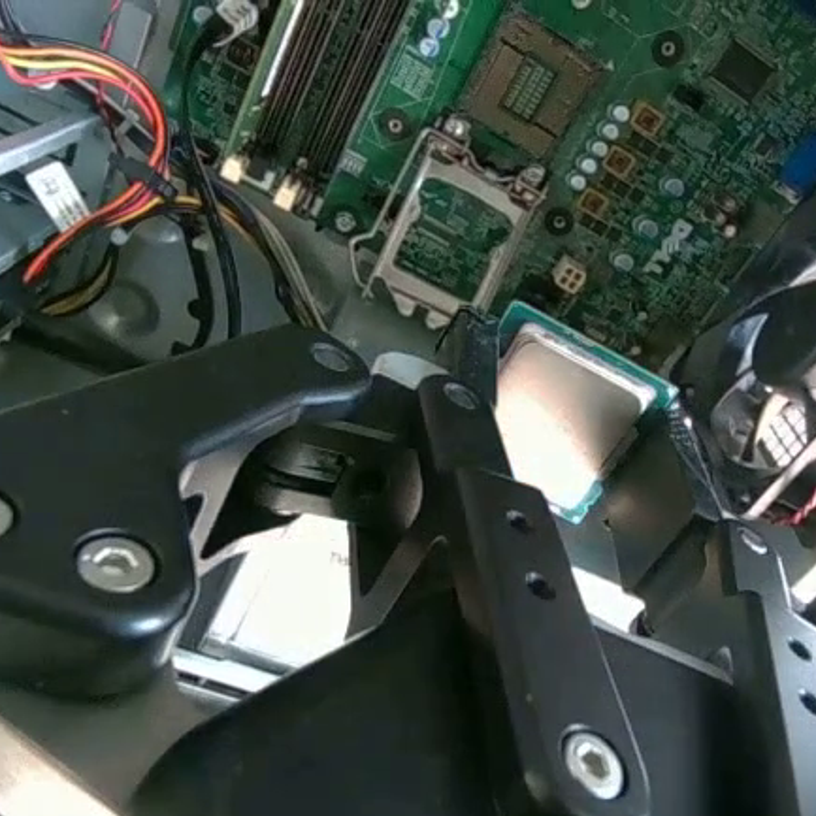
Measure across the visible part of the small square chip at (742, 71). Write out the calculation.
True span ≈ 2.1 cm
Edges: (722, 56), (764, 87)
Span in the image = √((764 − 722)² + (87 − 56)²) = 52 px
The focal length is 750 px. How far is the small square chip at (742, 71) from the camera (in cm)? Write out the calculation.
Depth = focal length × true span ÷ span in the image = 750 × 2.1 ÷ 52 = 30.3 cm
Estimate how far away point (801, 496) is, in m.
0.21
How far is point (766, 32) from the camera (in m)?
0.28
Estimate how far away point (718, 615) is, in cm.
10.5
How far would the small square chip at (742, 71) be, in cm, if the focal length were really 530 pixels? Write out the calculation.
Depth = focal length × true span ÷ span in the image = 530 × 2.1 ÷ 52 = 21.4 cm
